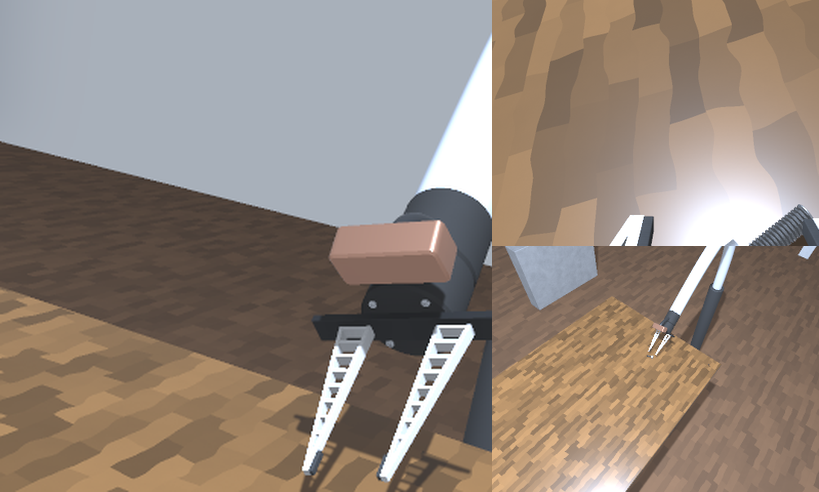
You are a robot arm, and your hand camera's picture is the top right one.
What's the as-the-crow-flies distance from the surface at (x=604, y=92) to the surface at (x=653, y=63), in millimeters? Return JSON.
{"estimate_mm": 28}
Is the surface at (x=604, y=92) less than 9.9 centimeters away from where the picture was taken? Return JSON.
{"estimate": false}
